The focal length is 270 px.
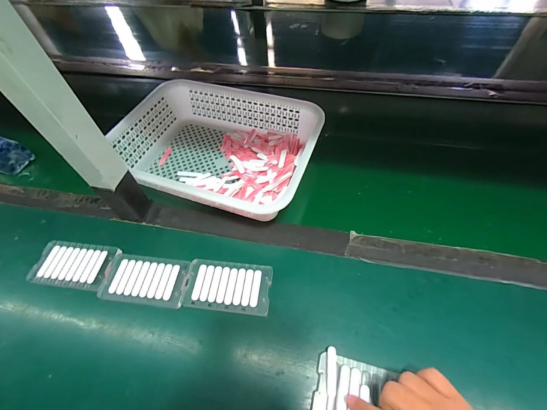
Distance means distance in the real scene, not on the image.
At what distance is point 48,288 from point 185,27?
2236 mm

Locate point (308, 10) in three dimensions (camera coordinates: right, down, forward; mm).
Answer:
(131, -723, 986)

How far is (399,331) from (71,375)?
0.424 m

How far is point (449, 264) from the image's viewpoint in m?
0.394

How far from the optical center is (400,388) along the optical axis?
267mm

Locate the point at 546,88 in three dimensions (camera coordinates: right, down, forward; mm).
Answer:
(643, -275, 627)

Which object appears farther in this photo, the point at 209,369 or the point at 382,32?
the point at 382,32

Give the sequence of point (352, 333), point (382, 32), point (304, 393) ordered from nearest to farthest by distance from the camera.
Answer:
point (304, 393) < point (352, 333) < point (382, 32)

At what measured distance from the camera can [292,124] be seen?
0.542 metres

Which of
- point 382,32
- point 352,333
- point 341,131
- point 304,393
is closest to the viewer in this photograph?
point 304,393

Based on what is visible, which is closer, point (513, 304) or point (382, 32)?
point (513, 304)

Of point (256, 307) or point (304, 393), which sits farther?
point (256, 307)

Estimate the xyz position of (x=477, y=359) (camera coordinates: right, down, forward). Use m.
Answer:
(0.254, 0.192, 0.331)

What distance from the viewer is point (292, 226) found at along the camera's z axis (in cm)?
44.0

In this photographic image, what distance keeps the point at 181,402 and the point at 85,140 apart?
1.111 ft

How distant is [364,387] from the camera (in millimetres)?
310

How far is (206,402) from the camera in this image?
318mm

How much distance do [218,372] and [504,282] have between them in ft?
1.351

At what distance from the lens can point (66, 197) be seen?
499 millimetres

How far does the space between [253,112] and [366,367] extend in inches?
18.97

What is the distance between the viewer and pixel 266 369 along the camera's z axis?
1.089ft

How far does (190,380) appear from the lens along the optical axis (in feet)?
1.086

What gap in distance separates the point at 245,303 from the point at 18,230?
1.410ft
